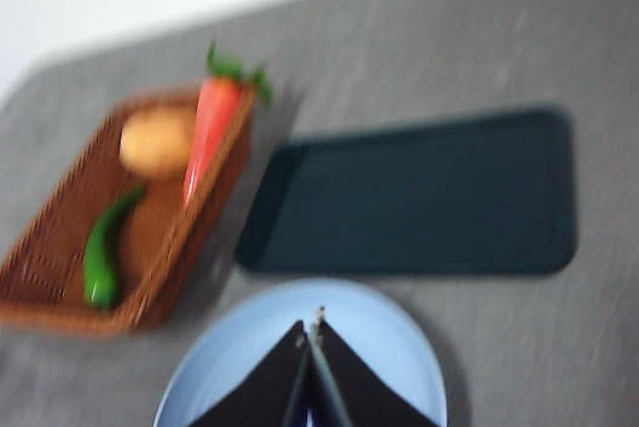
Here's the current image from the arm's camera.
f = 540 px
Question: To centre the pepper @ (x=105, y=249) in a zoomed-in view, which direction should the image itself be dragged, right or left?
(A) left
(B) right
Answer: B

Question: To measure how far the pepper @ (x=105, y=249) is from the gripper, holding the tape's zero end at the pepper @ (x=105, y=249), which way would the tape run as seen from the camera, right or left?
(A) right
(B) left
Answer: A

